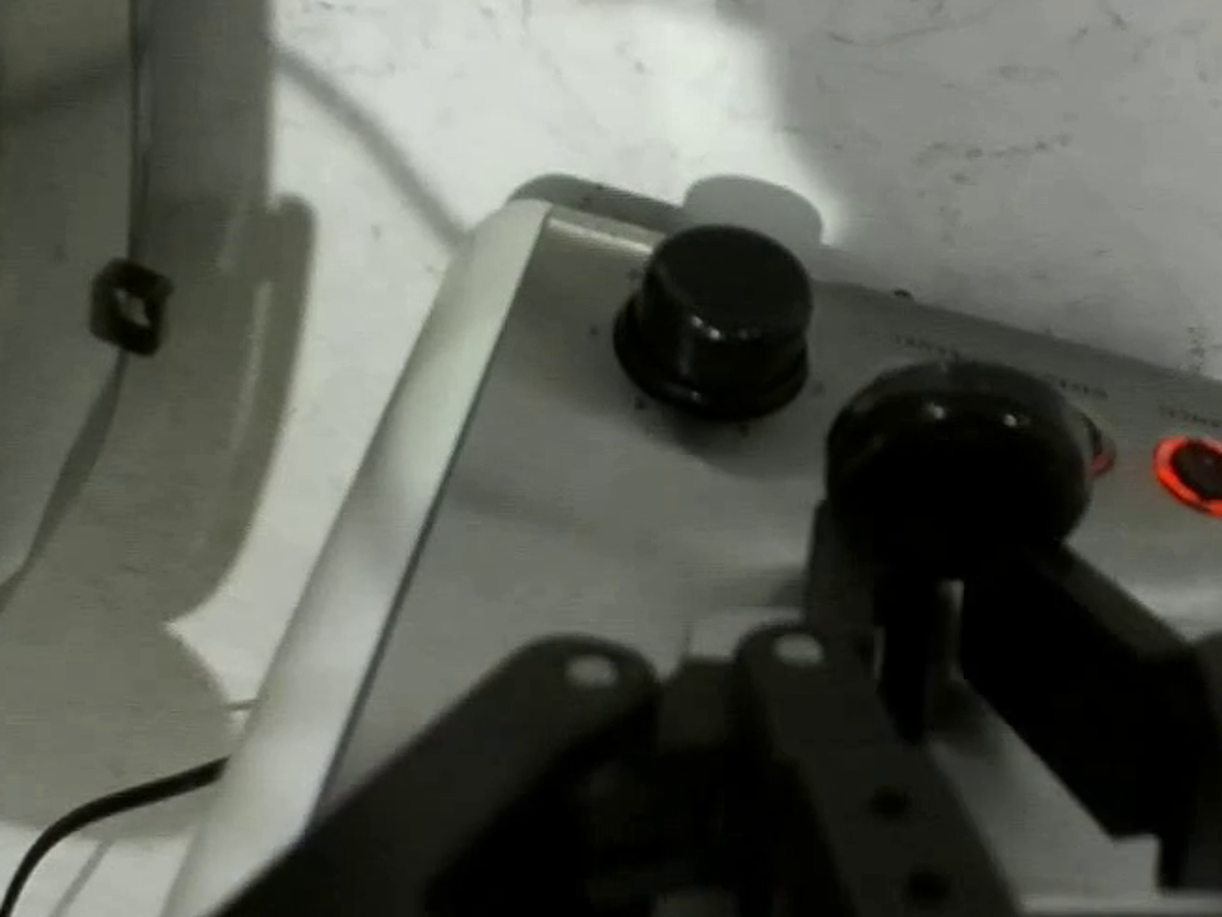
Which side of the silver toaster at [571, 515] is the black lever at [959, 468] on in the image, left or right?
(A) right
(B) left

A

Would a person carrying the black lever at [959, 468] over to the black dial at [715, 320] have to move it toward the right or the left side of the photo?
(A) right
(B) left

B

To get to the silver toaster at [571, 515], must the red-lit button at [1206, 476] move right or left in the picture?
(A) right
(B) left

B

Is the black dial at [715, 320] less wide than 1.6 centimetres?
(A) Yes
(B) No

B

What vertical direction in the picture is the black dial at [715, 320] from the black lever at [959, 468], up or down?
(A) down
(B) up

B

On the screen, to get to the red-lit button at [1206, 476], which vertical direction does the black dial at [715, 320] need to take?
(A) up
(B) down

B

